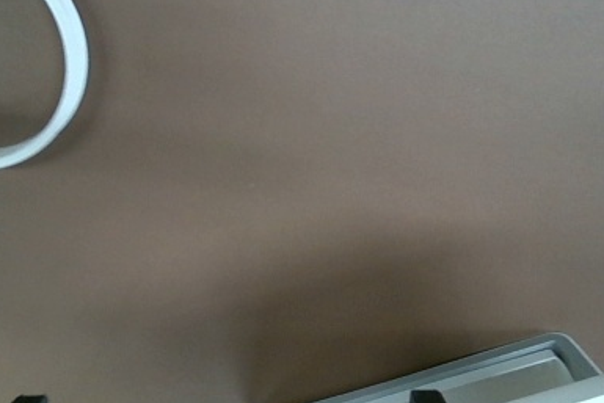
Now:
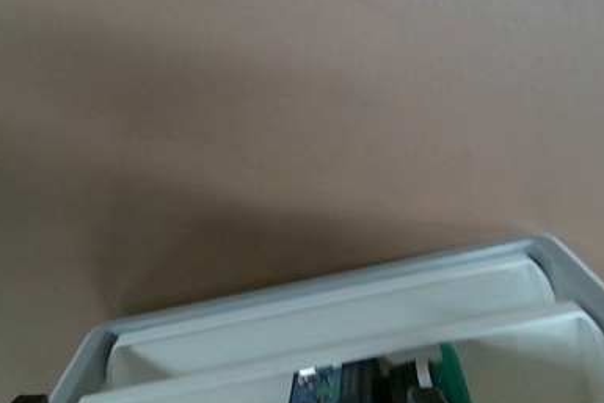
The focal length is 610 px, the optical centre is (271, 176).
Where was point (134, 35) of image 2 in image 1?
[276, 232]
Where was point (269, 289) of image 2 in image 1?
[371, 386]
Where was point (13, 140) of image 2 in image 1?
[185, 306]
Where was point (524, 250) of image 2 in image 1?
[549, 347]
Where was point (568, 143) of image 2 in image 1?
[574, 275]
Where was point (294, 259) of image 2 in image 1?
[388, 364]
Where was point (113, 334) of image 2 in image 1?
out of view
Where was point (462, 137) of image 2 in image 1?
[503, 277]
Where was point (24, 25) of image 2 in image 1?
[196, 231]
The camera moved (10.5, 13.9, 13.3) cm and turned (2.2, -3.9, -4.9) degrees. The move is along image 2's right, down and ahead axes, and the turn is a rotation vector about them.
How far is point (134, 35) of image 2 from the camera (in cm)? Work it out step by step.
Same point in image 1: (276, 232)
Lens distortion: small
Without the rotation = (276, 232) rotated by (-2.2, 3.9, 4.9) degrees = (312, 258)
Parallax in y = 258 - 35 = 223 px
Pixels from centre = 258 - 176 = 82 px
Depth = (focal length * move down - pixels from centre * move ahead) / parallax = (610 * 13.9 - 82 * 13.3) / 223 = (8479 - 1090.6) / 223 = 7388.4 / 223 = 33.1 cm
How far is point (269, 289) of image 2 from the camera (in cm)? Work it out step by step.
Same point in image 1: (371, 386)
Lens distortion: small
Without the rotation = (371, 386) rotated by (-2.2, 3.9, 4.9) degrees = (396, 425)
Parallax in y = 425 - 289 = 136 px
Pixels from centre = 425 - 176 = 249 px
Depth = (focal length * move down - pixels from centre * move ahead) / parallax = (610 * 13.9 - 249 * 13.3) / 136 = (8479 - 3311.7) / 136 = 5167.3 / 136 = 38.0 cm
